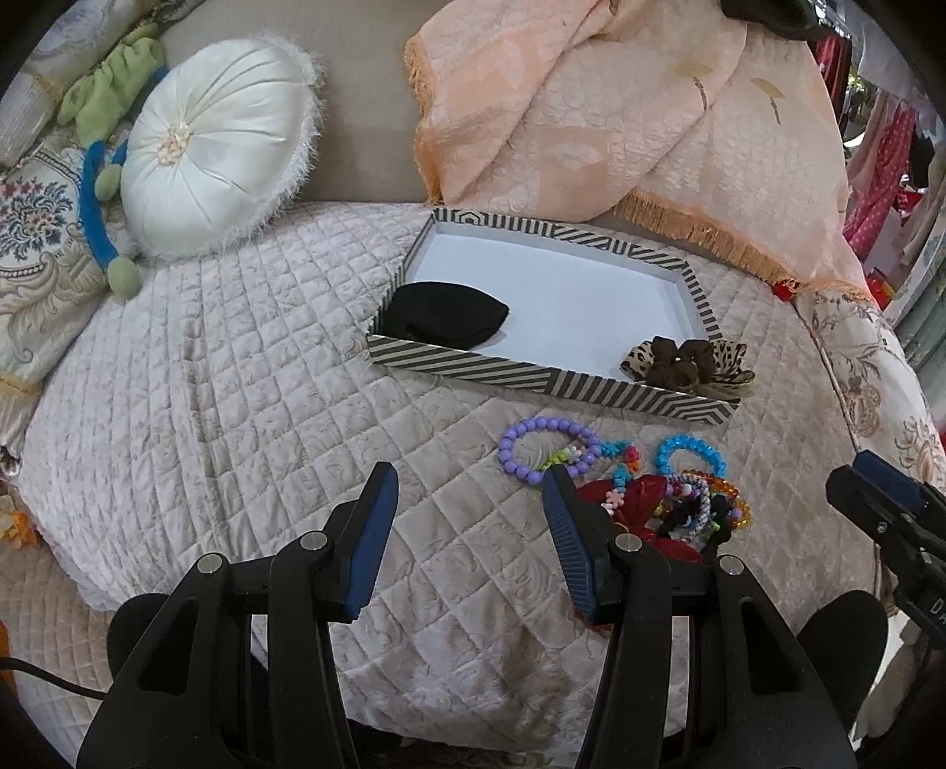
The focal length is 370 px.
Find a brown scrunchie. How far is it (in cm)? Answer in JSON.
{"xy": [677, 361], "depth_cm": 27.1}
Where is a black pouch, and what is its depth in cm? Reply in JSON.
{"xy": [444, 314], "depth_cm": 29.1}
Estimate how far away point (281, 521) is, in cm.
21.3
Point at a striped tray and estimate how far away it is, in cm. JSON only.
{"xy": [462, 361], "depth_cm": 27.8}
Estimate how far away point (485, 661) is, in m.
0.175
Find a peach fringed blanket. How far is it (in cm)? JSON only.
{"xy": [621, 119], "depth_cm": 35.4}
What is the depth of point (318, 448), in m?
0.249
